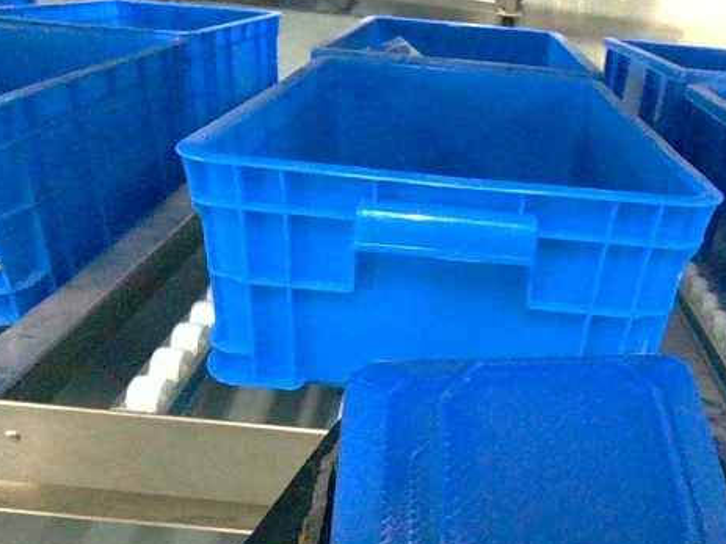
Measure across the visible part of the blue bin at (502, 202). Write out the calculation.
True size ≈ 30.5 cm
Edge pixels: (205, 233), (704, 181)
Size in pixels = √((704 - 205)² + (233 - 181)²) = 502 px
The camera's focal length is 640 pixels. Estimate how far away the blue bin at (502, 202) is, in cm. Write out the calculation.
Depth = focal length × true size / size in pixels = 640 × 30.5 / 502 = 38.9 cm
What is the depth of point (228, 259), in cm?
39.0
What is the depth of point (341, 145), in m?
0.76
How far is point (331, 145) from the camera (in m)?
0.73
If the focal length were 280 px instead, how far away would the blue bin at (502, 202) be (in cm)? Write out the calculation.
Depth = focal length × true size / size in pixels = 280 × 30.5 / 502 = 17.0 cm
